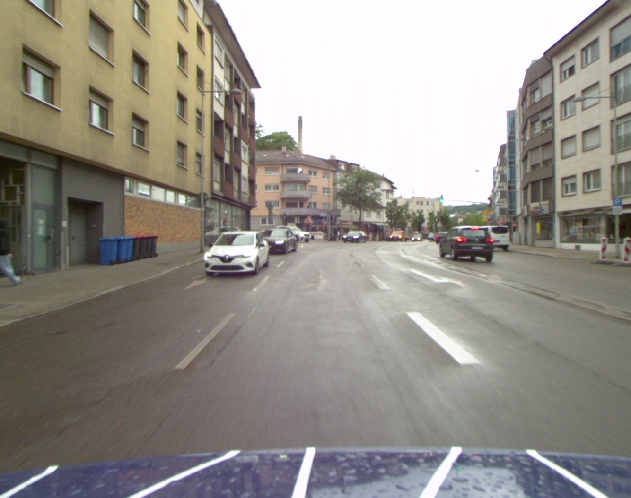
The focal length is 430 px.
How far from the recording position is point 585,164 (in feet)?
98.8

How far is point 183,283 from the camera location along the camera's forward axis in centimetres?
1311

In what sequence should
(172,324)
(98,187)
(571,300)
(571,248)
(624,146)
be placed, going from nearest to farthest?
(172,324), (571,300), (98,187), (624,146), (571,248)

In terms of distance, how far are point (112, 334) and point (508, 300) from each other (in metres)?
8.10

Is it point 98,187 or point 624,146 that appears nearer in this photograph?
point 98,187

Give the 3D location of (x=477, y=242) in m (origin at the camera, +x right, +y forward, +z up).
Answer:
(7.08, 18.92, 0.31)

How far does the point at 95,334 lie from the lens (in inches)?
282

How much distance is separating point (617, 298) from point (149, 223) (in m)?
18.8

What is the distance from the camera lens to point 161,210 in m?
22.3

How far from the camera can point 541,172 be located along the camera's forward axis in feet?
118

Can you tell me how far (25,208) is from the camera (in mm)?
12986

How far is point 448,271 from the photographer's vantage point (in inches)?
614

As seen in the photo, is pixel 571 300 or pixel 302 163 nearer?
pixel 571 300

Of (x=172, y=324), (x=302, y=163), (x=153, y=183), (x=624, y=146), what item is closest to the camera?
(x=172, y=324)

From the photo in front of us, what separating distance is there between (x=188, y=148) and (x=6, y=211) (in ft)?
43.1

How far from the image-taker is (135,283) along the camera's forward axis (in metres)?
13.0

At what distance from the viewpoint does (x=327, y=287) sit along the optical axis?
1195 cm

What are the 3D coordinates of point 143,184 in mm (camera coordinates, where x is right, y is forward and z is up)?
(-8198, 20236, 3070)

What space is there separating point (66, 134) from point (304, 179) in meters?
56.5

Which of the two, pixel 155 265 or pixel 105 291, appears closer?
pixel 105 291

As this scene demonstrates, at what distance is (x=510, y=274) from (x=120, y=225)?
15582 millimetres

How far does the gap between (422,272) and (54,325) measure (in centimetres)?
1146

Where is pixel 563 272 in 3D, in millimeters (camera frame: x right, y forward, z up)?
(9543, 16791, -871)
